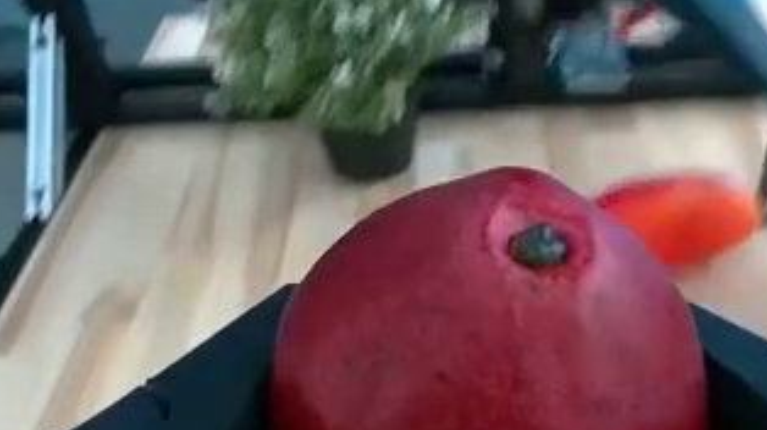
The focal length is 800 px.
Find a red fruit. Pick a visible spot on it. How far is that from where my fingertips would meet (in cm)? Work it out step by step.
Where the fingertips would meet: at (482, 325), depth ≈ 10.9 cm
Red fruit: at (489, 414), depth ≈ 6.5 cm
Ahead = object depth - fingertip depth = 6.5 - 10.9 = -4.4 cm
Right of the fingertips ≈ -0.4 cm
Down from the fingertips ≈ 0.0 cm
Distance = sqrt(ahead^2 + right^2 + down^2) = sqrt((-4.4)^2 + (-0.4)^2 + 0.0^2) = 4.4 cm
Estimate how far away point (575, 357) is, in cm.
6.7
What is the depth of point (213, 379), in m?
0.075
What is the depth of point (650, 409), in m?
0.070
